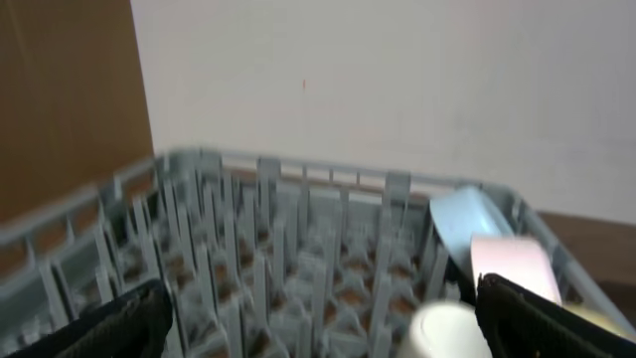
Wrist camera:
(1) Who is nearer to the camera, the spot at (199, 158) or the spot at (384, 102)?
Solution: the spot at (199, 158)
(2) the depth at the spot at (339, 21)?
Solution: 55.6 cm
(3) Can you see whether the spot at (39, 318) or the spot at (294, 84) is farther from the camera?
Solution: the spot at (294, 84)
